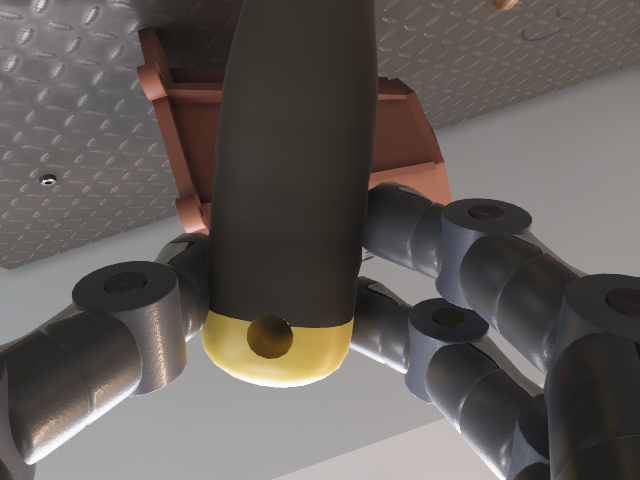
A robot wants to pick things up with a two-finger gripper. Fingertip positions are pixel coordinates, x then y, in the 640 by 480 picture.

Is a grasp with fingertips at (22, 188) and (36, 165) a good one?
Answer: No

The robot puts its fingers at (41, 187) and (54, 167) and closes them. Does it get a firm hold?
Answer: Yes

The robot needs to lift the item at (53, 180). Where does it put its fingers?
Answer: [[29, 180], [64, 175]]

